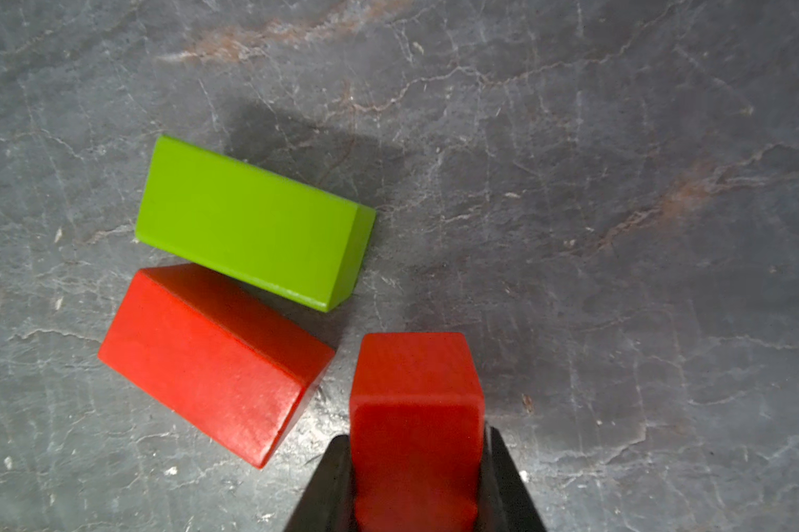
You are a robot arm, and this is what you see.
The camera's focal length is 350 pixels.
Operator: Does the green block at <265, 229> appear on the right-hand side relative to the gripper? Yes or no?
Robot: no
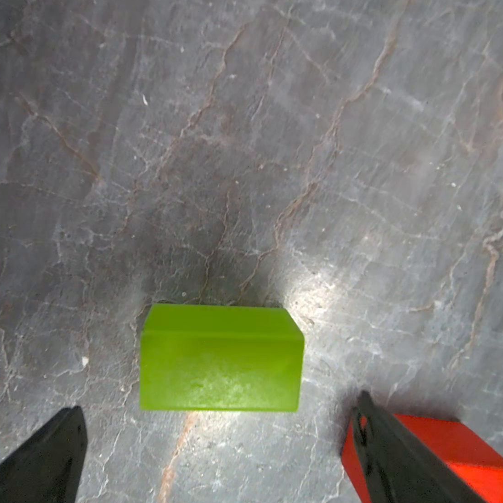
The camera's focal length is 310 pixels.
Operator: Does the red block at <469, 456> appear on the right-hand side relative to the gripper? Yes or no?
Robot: yes
